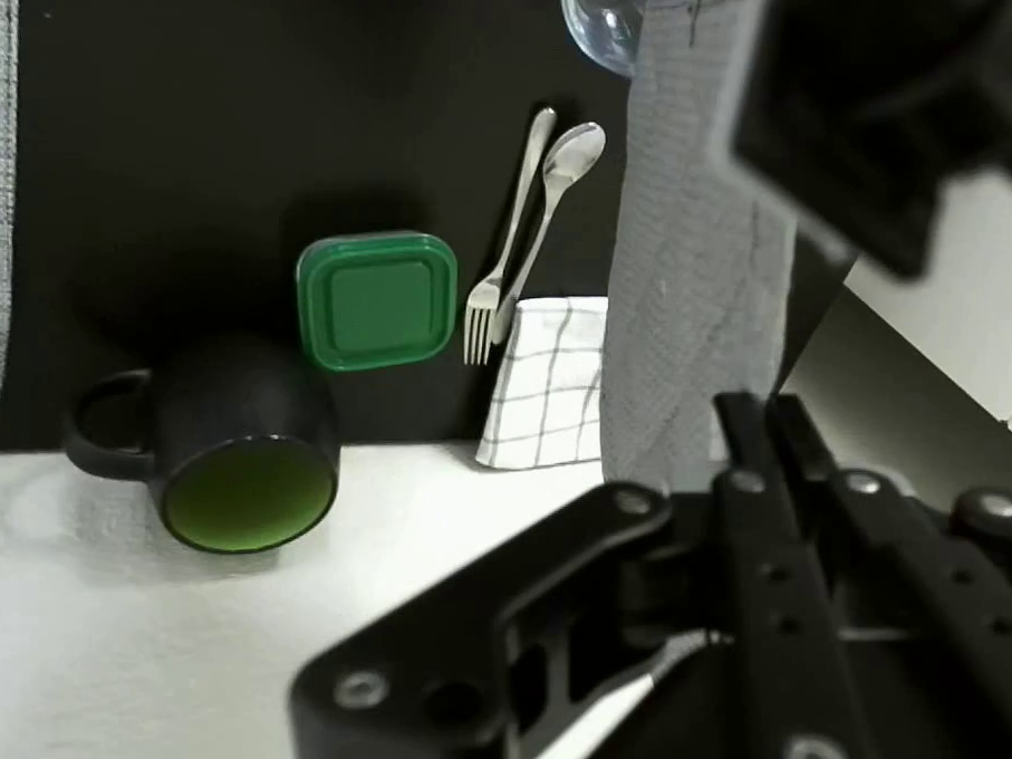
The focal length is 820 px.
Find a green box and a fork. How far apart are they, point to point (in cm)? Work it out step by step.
Green box: pixel (376, 301), depth ≈ 47.7 cm
Fork: pixel (483, 299), depth ≈ 54.7 cm
Gap in the image plane ≈ 5.2 cm
Depth gap = 54.7 - 47.7 = 7.0 cm
Straight-line distance = sqrt(gap in the image plane^2 + depth gap^2) = sqrt(5.2^2 + 7.0^2) = 8.7 cm
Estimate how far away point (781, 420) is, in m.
0.153
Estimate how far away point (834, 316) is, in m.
0.757
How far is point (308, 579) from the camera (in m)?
0.493
